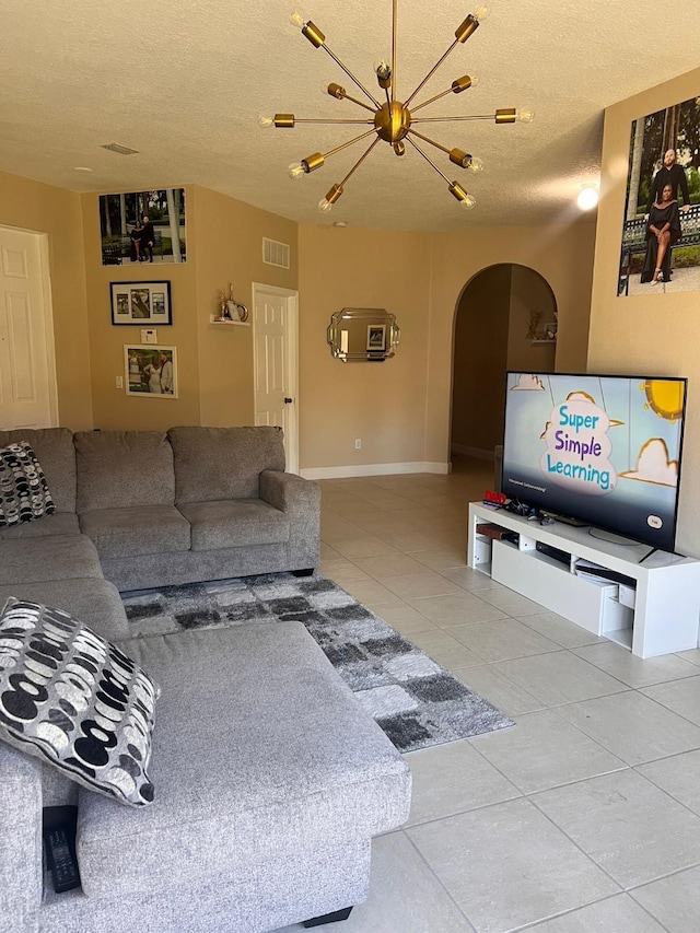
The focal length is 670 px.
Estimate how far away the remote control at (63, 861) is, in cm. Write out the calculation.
Edges: (56, 828), (66, 893)
Real span across the line of sight ≈ 13.6 cm
Span in pixels = √((66 - 56)² + (893 - 828)²) = 66 px
Depth = focal length × real span / span in pixels = 670 × 13.6 / 66 = 138.1 cm
